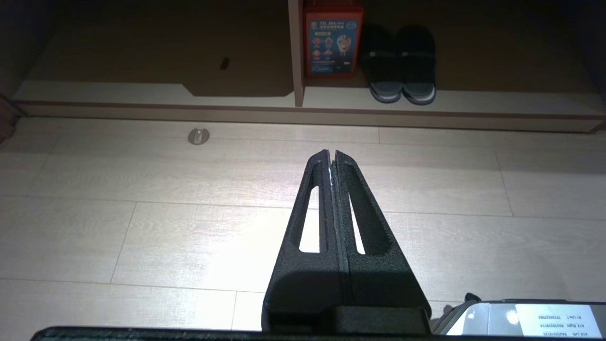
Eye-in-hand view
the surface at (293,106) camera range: 804 millimeters.
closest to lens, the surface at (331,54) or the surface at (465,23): The surface at (331,54).
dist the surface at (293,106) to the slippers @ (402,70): 305 millimeters.
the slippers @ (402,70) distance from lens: 812 millimeters.
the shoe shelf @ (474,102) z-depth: 794 millimeters.
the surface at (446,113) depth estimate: 792 millimeters.
